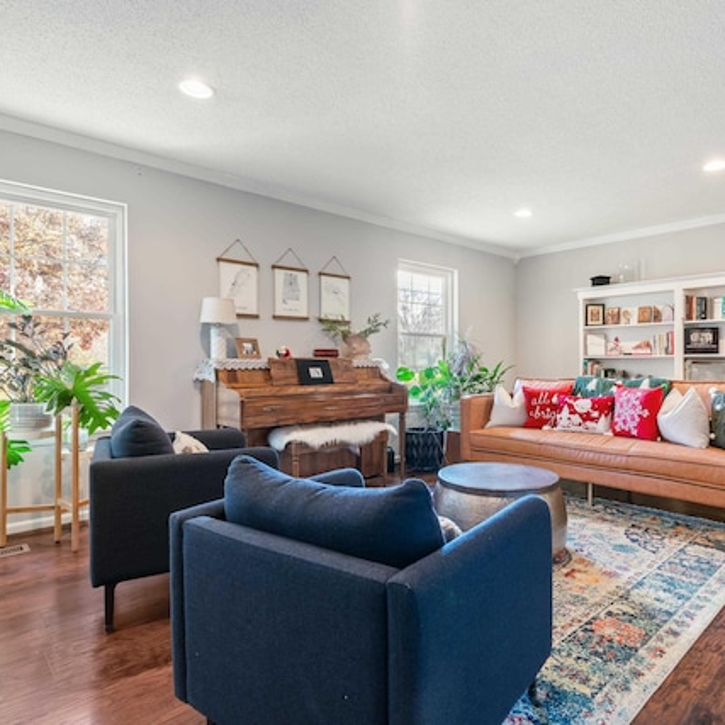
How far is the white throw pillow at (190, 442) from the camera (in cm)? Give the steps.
Opposite edges: (173, 449), (208, 449)
True size ~ 16.8 cm
Apparent size = 208 - 173 = 35 px
Focal length ~ 520 px
Depth = focal length * true size / apparent size = 520 * 16.8 / 35 = 249.6 cm
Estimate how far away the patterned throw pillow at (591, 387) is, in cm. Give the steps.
Opposite edges: (573, 386), (615, 386)
True size ~ 32.6 cm
Apparent size = 615 - 573 = 42 px
Depth = focal length * true size / apparent size = 520 * 32.6 / 42 = 403.6 cm
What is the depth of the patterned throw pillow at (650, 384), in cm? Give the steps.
Opposite edges: (623, 379), (671, 389)
True size ~ 35.7 cm
Apparent size = sqrt((671 - 623)**2 + (389 - 379)**2) = 49 px
Depth = focal length * true size / apparent size = 520 * 35.7 / 49 = 378.9 cm
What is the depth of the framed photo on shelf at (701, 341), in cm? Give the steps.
Opposite edges: (683, 339), (719, 339)
True size ~ 33.4 cm
Apparent size = 719 - 683 = 36 px
Depth = focal length * true size / apparent size = 520 * 33.4 / 36 = 482.4 cm
